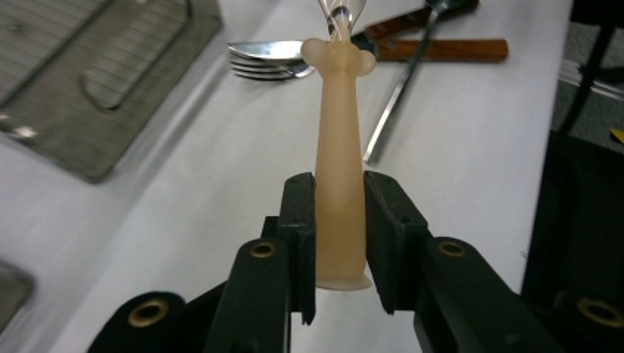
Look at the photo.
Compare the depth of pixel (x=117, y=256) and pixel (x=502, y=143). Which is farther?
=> Pixel (x=502, y=143), I'd say.
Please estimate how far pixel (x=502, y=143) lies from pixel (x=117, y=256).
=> Approximately 24.8 cm.
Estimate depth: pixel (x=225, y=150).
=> Around 20.3 cm.
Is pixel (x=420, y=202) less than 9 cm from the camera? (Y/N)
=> N.
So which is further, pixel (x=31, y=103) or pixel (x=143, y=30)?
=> Pixel (x=143, y=30), by depth.
